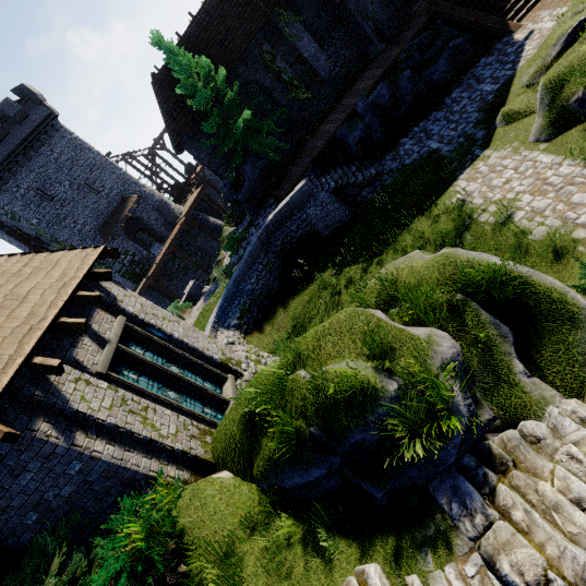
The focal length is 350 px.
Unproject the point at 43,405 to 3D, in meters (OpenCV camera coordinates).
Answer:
(-4.35, 1.96, 5.83)

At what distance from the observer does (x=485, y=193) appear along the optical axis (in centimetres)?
1108

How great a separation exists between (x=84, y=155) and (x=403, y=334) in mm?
37196

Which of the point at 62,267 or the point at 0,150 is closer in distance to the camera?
the point at 62,267

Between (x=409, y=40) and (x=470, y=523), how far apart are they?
68.2 feet

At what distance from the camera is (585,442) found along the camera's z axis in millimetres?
4902

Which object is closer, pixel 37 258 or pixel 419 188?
pixel 37 258

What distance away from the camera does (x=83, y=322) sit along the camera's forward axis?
23.4 feet

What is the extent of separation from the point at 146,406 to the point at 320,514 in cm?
412

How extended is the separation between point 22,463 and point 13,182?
32.4 metres

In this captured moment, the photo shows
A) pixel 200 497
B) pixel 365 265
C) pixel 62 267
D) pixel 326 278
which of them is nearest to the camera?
pixel 200 497

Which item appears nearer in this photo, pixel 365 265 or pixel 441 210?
pixel 441 210

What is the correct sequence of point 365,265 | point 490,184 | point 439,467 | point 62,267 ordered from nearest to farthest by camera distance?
point 439,467 → point 62,267 → point 490,184 → point 365,265

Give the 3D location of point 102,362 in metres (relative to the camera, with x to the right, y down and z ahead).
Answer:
(-4.20, 1.54, 7.43)

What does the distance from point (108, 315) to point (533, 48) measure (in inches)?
692

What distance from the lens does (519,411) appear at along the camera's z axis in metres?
5.54

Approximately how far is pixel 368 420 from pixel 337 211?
1299 cm

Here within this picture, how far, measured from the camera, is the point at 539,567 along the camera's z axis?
380 cm

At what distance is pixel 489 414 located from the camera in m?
5.64

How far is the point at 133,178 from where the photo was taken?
35319 mm

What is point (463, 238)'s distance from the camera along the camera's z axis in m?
10.9

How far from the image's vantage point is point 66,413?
6.00 m

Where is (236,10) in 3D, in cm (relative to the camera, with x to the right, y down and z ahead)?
(-336, -1650, 2059)
